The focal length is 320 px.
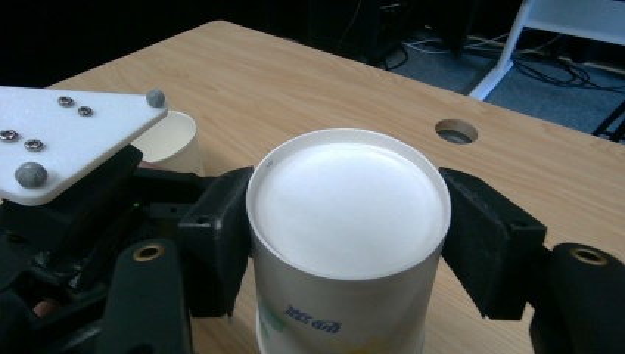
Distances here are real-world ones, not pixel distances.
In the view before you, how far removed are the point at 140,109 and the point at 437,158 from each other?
1.019 feet

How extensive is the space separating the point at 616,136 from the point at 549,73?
38.01 inches

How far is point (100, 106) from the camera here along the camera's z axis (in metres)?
0.122

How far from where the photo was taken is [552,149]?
0.360m

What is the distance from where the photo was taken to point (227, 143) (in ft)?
1.268

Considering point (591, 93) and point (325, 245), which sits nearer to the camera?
point (325, 245)

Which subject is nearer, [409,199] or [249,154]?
[409,199]

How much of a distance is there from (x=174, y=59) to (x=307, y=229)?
22.49 inches

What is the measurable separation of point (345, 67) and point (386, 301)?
487 mm

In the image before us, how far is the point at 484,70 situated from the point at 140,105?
1944 mm

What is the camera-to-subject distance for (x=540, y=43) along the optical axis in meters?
1.719

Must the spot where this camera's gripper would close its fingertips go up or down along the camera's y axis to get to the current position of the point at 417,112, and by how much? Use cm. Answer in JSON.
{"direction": "up", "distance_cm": 9.3}

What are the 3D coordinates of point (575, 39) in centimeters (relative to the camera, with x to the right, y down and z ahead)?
(137.4, -71.9, 164.9)

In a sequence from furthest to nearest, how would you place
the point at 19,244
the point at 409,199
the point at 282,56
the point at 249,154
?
the point at 282,56
the point at 249,154
the point at 19,244
the point at 409,199

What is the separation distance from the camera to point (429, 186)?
0.295 feet

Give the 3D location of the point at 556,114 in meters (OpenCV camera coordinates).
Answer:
(1.086, -0.280, 1.403)

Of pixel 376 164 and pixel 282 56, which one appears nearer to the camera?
pixel 376 164

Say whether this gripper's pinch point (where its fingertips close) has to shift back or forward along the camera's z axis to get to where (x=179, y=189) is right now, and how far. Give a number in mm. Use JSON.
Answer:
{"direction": "forward", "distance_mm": 56}

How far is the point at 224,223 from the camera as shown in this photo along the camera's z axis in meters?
0.073

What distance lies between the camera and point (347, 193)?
8.9 centimetres

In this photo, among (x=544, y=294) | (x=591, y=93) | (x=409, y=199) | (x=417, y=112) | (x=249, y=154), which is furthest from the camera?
(x=591, y=93)

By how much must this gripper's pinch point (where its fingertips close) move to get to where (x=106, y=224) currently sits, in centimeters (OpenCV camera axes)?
(-9.8, 1.2, 2.6)

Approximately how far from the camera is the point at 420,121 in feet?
1.326

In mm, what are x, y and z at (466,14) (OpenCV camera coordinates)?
(711, -748, 1451)

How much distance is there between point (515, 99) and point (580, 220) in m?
1.454

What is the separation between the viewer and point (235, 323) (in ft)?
0.781

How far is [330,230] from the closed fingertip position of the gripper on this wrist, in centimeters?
3.2
